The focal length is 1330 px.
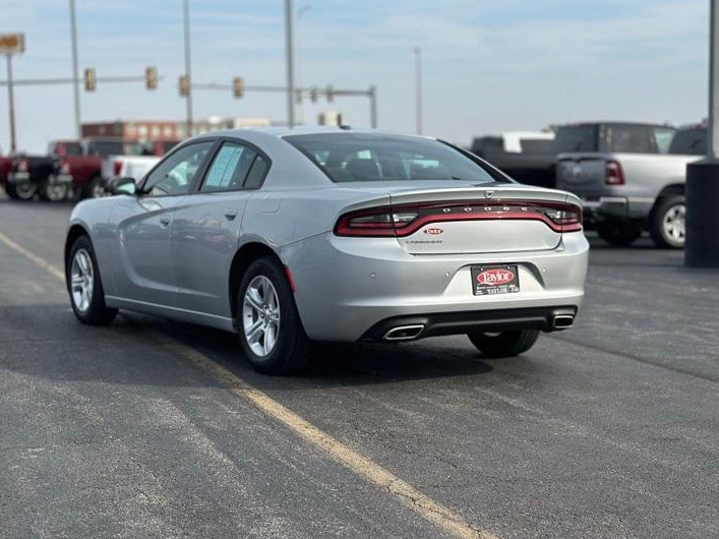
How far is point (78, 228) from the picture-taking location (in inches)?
430

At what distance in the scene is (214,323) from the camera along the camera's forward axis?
8678 millimetres

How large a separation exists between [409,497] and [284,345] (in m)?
2.61

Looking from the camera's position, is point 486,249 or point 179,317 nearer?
point 486,249

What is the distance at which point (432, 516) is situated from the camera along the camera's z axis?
4984 millimetres

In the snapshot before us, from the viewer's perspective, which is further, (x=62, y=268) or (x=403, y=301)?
(x=62, y=268)

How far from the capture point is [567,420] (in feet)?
22.0

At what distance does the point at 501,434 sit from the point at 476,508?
4.33 ft

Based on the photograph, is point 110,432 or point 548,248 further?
point 548,248

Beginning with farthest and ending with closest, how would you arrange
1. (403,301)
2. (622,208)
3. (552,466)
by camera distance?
(622,208) → (403,301) → (552,466)

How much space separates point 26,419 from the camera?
22.1 feet

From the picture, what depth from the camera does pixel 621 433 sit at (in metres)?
6.40

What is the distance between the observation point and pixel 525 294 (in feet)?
25.2

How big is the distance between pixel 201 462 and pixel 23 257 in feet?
40.4

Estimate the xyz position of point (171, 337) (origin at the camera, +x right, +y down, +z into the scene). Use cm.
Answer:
(-139, 50, 980)

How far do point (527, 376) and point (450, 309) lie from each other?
0.91 meters

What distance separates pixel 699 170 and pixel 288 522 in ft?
40.7

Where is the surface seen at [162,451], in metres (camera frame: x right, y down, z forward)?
(-0.90, 0.83, 6.04)

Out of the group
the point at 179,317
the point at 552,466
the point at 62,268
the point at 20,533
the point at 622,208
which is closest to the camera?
the point at 20,533

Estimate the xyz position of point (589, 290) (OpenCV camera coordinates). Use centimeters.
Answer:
(228, 21, 1323)

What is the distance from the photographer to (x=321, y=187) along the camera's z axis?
7840 mm

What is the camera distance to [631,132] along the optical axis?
840 inches

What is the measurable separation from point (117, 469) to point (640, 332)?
17.7 feet
